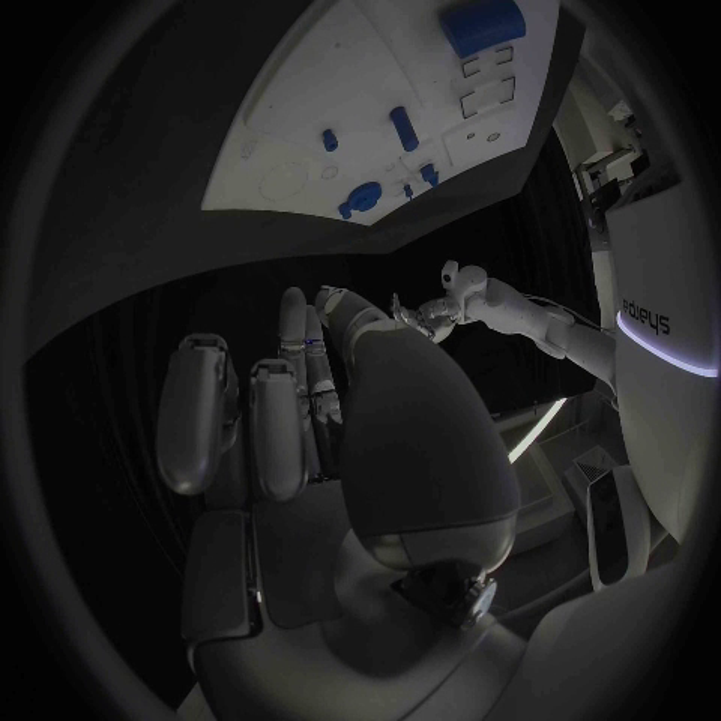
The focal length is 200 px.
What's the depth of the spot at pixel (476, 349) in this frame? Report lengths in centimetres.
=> Depth: 112.9 cm.
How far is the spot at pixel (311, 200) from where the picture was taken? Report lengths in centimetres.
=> It's roughly 26.2 cm from the lens.
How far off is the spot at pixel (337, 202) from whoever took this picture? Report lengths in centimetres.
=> I'd estimate 29.4 cm.
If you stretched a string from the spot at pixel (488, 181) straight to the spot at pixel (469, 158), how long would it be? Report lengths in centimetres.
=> They're about 18.5 cm apart.
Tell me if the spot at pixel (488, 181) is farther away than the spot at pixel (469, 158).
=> yes
